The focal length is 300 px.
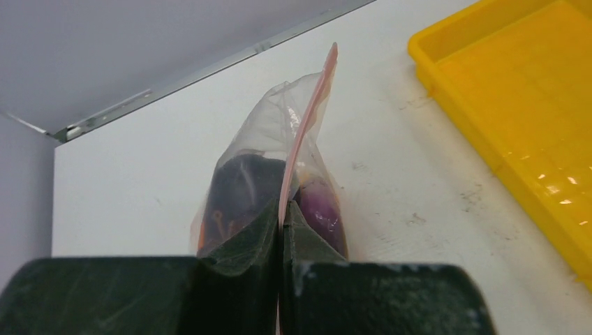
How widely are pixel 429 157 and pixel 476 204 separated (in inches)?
2.97

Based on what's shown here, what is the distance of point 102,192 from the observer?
1.593ft

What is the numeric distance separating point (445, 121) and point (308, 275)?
0.410 m

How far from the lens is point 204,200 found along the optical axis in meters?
0.432

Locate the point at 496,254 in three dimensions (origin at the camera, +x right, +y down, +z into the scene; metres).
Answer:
(0.215, 0.088, 0.317)

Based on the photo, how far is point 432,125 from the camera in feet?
1.275

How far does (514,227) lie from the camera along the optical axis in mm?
322

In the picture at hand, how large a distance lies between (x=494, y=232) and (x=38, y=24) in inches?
24.75

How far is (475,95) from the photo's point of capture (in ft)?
1.263

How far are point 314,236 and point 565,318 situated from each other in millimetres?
335

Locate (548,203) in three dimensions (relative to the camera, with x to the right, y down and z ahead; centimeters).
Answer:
(23.0, 2.9, 27.0)

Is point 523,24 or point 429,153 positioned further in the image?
point 523,24

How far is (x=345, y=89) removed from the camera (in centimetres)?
44.2

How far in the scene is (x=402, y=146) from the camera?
0.389 metres

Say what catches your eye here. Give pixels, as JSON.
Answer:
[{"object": "zipper", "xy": [301, 131]}]

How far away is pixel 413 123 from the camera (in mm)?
396

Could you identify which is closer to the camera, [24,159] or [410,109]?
[410,109]
